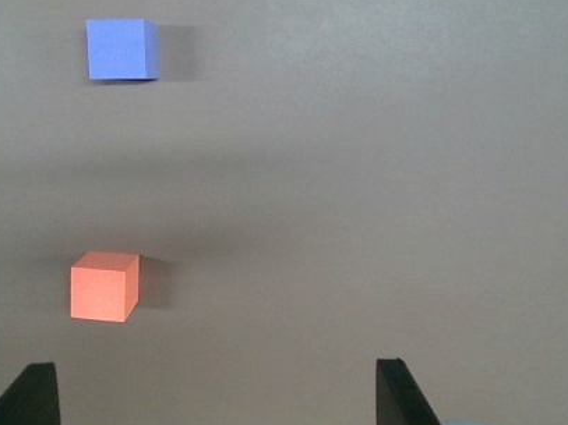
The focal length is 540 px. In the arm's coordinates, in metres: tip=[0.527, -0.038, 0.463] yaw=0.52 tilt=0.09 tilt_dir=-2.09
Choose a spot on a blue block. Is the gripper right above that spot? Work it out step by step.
Blue block: at (124, 45)
Where the gripper would land: (271, 160)
Error right in the picture: about -0.145 m
Error up in the picture: about 0.127 m
Picture right, in the arm's axes = (cos(yaw), sin(yaw)) = (cos(0.52), sin(0.52)) = (0.868, 0.497)
Picture up, in the arm's axes = (-sin(yaw), cos(yaw)) = (-0.497, 0.868)
Move = error right * picture right + error up * picture up = -0.145 * (0.868, 0.497) + 0.127 * (-0.497, 0.868) = (-0.189, 0.038) m
New position = tip + move = (0.527, -0.038) + (-0.189, 0.038) = (0.338, 0.000) m
Distance to move = sqrt((-0.189)^2 + 0.038^2) = 0.193 m
Lined up (within 0.02 m)? 0.193 >= 0.02, so no
